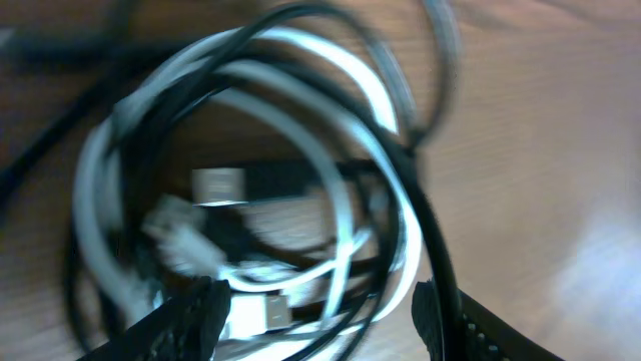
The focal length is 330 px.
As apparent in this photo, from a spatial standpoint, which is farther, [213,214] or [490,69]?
[490,69]

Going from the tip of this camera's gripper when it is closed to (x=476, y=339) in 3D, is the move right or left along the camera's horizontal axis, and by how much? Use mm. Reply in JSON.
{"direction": "right", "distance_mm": 32}

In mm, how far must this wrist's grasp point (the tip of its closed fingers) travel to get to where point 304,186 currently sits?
46

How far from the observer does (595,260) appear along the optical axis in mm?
244

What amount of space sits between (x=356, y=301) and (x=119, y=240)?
3.78 inches

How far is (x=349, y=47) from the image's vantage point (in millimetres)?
129

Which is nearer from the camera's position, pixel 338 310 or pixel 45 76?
pixel 45 76

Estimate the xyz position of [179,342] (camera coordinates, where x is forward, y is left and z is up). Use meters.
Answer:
(0.070, 0.031, -0.035)

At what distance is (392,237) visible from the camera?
14.7cm

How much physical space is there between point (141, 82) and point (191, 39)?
0.02 meters

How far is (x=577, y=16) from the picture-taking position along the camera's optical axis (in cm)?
19.6

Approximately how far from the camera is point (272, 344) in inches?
5.08

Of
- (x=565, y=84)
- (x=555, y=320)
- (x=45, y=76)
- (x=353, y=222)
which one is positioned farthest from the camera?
(x=555, y=320)

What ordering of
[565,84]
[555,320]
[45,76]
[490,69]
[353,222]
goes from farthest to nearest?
[555,320]
[565,84]
[490,69]
[353,222]
[45,76]

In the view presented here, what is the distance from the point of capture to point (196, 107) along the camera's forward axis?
0.11 metres

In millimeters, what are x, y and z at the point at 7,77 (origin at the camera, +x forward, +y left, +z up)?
(86, 84, 27)

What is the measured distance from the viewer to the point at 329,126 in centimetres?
13.0

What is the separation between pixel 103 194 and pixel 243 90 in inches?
2.17

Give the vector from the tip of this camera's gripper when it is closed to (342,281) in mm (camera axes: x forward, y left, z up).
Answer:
(45, -9, -9)

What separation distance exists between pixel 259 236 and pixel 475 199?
0.12m

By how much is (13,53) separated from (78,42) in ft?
0.05

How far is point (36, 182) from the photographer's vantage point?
91mm

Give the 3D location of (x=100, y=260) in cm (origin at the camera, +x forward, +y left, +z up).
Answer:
(10.0, 6.9, -2.5)

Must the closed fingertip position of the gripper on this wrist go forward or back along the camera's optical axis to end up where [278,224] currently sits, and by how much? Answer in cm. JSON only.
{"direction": "forward", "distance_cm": 3.0}

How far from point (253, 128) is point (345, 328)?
95 mm

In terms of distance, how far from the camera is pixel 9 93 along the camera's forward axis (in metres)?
0.09

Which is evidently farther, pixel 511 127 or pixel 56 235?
pixel 511 127
